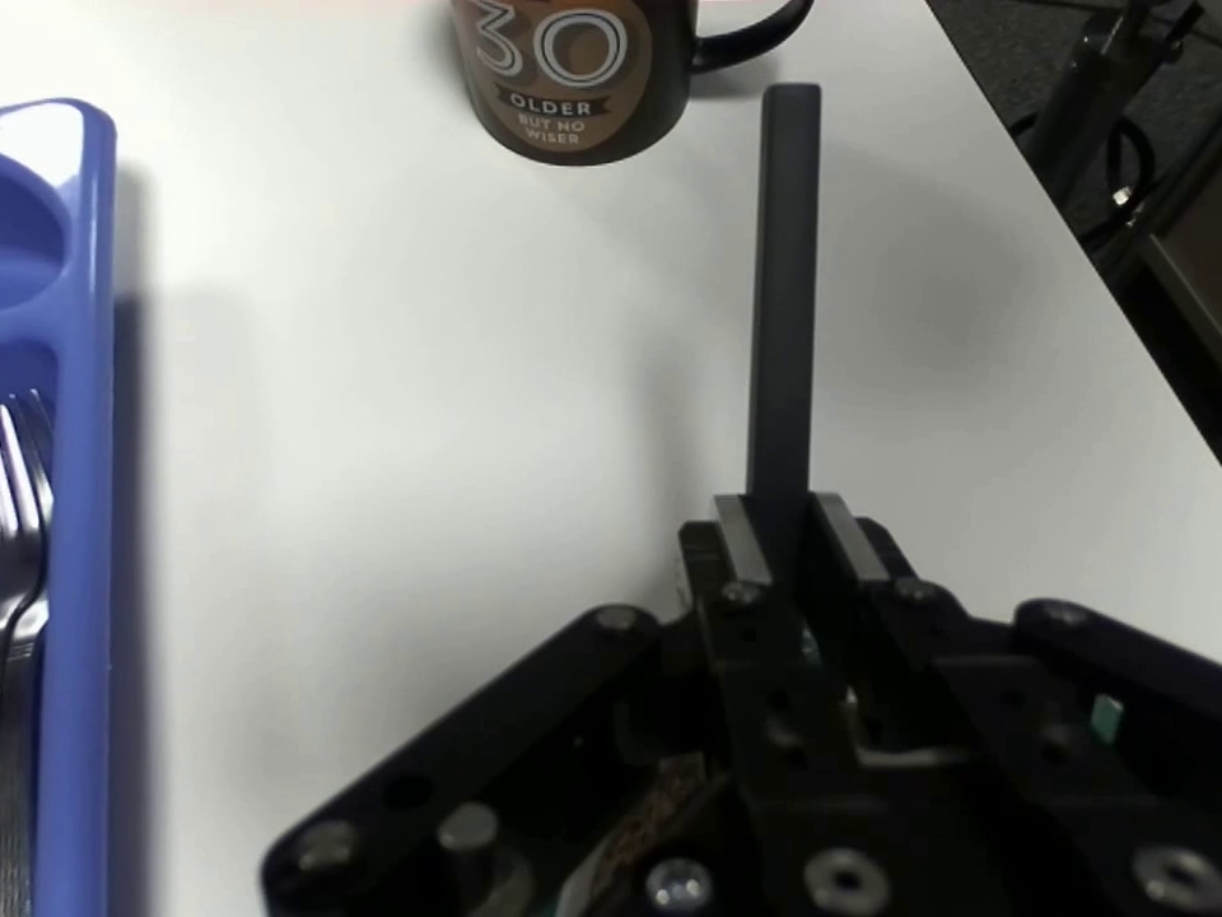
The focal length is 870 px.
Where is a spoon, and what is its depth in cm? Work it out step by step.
Pixel: (784, 280)
Endpoints: (777, 496), (793, 85)
Apparent size = √((793 − 777)² + (496 − 85)²) = 411 px
True size ≈ 7.8 cm
Distance = focal length × true size / apparent size = 870 × 7.8 / 411 = 16.5 cm
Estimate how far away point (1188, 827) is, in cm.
7.5
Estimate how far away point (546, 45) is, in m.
0.28
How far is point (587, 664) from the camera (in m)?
0.11
